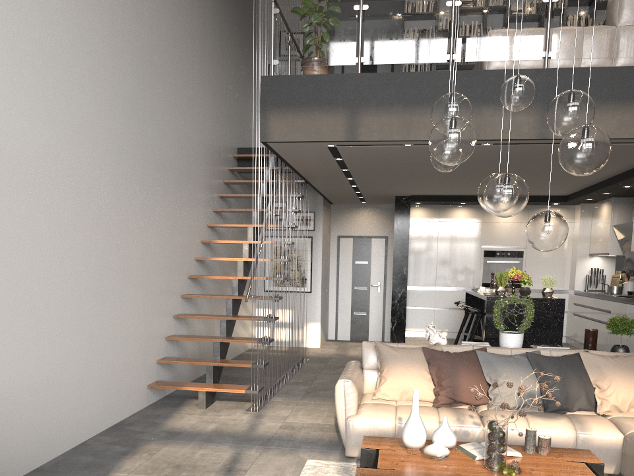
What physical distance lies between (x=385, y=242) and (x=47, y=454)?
808 centimetres

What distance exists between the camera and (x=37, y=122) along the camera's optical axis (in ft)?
13.9

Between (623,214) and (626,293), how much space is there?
1146 mm

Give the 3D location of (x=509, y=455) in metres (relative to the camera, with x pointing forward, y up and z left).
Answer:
(3.34, -1.31, -1.17)

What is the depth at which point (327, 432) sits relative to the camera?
497 centimetres

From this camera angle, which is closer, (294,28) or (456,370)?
(456,370)

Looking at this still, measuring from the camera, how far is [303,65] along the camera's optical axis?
5.81 meters

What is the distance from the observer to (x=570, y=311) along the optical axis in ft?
31.5

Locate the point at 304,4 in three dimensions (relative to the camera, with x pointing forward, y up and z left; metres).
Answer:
(5.83, 2.13, 0.12)

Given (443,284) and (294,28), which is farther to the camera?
(443,284)

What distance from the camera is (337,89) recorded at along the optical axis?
18.6 ft

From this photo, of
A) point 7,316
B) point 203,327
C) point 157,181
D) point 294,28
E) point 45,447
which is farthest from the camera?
point 203,327

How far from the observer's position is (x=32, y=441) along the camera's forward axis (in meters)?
3.93

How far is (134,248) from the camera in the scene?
564 centimetres

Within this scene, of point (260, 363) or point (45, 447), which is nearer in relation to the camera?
point (45, 447)

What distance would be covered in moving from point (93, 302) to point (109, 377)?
0.73 metres

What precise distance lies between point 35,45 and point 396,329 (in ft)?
23.2

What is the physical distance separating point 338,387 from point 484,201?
73.4 inches

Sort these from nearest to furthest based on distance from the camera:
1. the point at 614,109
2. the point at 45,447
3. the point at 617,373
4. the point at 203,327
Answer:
1. the point at 45,447
2. the point at 617,373
3. the point at 614,109
4. the point at 203,327

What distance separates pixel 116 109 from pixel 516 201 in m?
3.74

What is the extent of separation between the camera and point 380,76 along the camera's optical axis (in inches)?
221

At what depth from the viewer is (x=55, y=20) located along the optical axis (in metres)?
4.52

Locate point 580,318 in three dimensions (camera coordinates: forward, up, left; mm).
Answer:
(9011, -1257, -4150)
